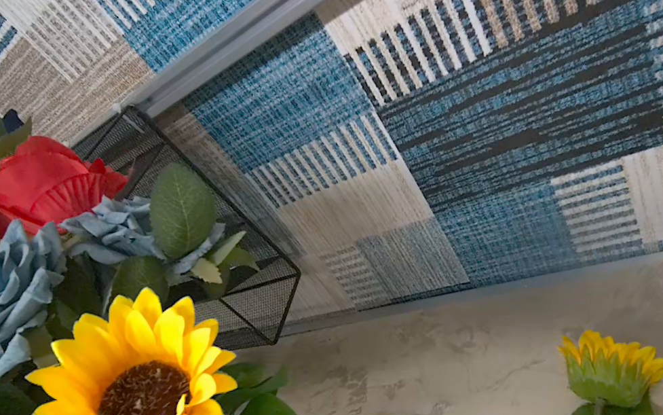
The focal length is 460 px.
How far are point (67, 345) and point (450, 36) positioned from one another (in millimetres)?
387

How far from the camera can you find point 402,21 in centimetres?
45.0

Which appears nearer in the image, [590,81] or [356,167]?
[590,81]

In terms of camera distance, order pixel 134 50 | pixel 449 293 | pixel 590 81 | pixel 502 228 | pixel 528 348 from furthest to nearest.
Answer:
pixel 449 293
pixel 134 50
pixel 502 228
pixel 528 348
pixel 590 81

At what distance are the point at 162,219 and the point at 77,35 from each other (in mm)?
393

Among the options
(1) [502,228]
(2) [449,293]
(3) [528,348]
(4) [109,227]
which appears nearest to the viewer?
(4) [109,227]

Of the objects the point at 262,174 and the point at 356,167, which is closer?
the point at 356,167

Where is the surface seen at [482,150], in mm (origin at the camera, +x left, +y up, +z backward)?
(-165, 55, -489)

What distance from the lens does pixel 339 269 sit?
679 mm

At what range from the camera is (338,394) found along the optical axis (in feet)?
1.926

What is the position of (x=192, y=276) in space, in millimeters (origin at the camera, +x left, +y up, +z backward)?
(87, -43, -303)

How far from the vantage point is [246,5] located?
461mm

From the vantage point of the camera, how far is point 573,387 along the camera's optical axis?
14.35 inches

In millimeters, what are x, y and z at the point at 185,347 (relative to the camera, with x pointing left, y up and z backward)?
(63, -58, -202)

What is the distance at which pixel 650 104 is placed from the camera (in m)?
0.403

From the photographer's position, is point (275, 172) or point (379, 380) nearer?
point (379, 380)

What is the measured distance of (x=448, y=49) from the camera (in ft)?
1.477

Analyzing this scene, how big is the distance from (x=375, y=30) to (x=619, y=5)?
213 mm

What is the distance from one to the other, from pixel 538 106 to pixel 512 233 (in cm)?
15.1

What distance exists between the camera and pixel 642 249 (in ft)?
1.566

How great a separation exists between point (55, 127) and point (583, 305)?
70.9cm

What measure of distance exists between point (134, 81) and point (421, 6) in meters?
0.353

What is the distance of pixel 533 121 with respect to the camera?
1.484ft
